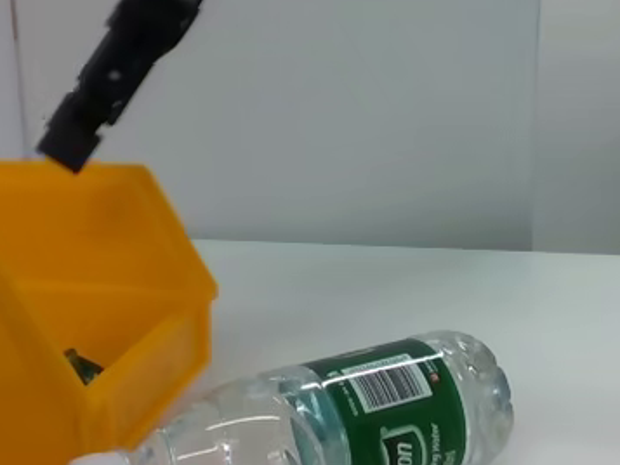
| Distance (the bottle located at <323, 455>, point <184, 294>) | 149 mm |
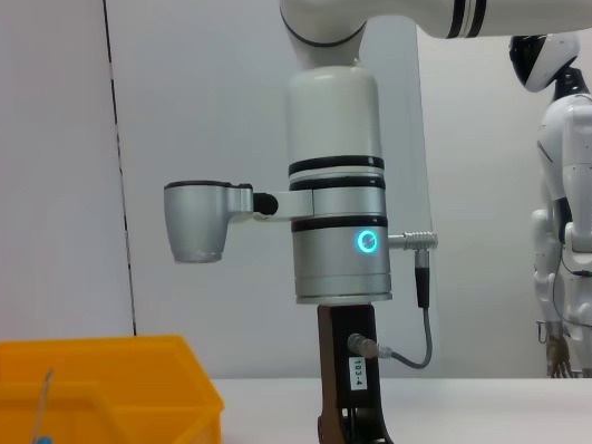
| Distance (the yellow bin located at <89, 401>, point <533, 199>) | 2226 mm |
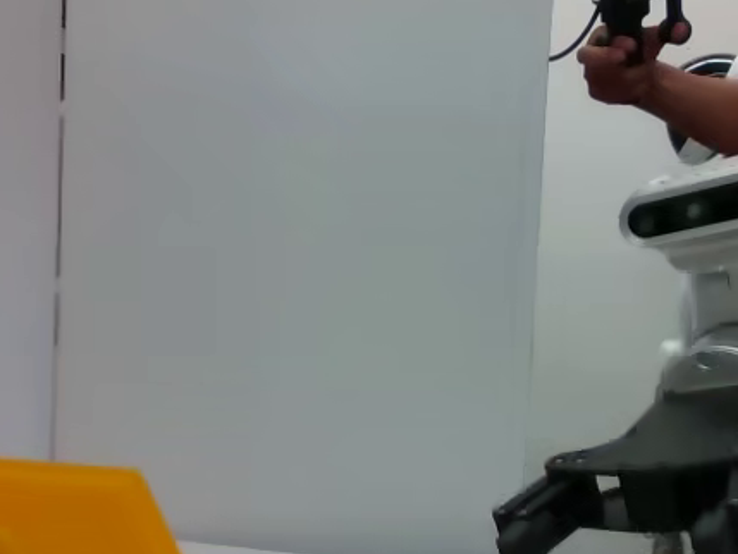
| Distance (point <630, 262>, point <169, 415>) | 1812 mm |
